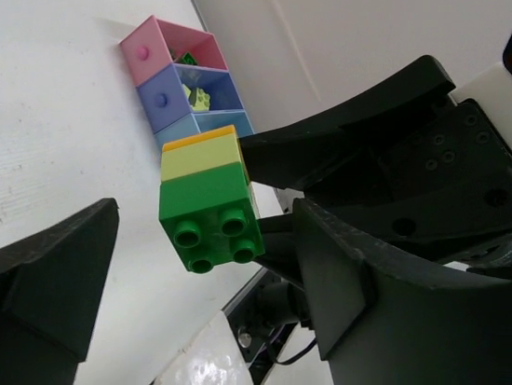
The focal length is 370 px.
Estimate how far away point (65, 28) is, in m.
0.47
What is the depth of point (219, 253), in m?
0.13
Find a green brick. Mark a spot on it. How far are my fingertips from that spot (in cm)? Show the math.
Where the fingertips would meet: at (202, 206), depth ≈ 14.9 cm
Green brick: at (209, 213), depth ≈ 12.3 cm
Ahead = object depth − fingertip depth = 12.3 − 14.9 = -2.6 cm
Right of the fingertips ≈ 0.4 cm
Down from the fingertips ≈ -0.1 cm
Total distance = √(ahead² + right² + down²) = √((-2.6)² + 0.4² + (-0.1)²) = 2.6 cm
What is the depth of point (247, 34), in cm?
83.0
